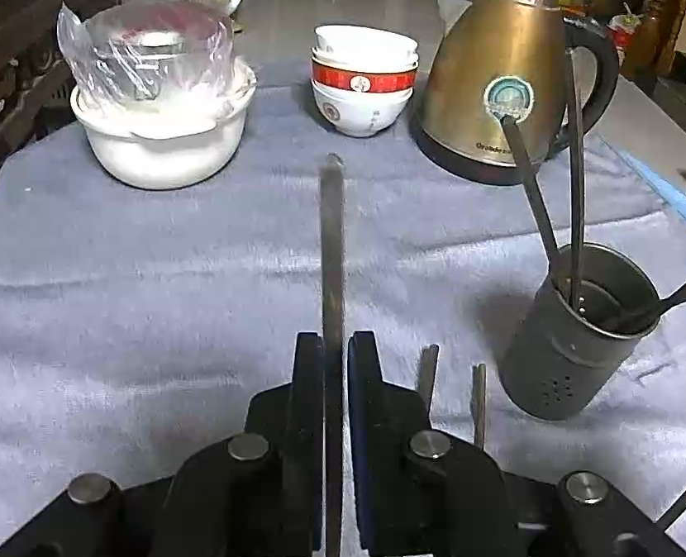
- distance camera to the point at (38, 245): 14.9 inches
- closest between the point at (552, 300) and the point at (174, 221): The point at (552, 300)
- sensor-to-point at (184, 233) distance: 16.4 inches
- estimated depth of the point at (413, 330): 14.7 inches
